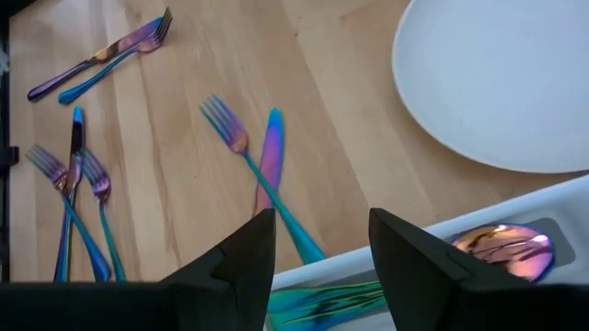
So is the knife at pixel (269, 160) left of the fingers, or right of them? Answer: Left.
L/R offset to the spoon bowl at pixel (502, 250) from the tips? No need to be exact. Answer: 0.13 m to the right.
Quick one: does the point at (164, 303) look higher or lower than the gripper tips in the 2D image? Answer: Lower.
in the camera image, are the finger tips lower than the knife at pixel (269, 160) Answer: Yes.
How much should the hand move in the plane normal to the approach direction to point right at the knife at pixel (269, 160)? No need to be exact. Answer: 0.04 m to the left; 0.04 m down.
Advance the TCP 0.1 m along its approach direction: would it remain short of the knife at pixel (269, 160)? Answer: Yes.
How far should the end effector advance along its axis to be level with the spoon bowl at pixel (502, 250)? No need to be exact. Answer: Roughly 0.07 m.
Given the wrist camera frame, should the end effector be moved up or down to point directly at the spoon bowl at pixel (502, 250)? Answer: Down.
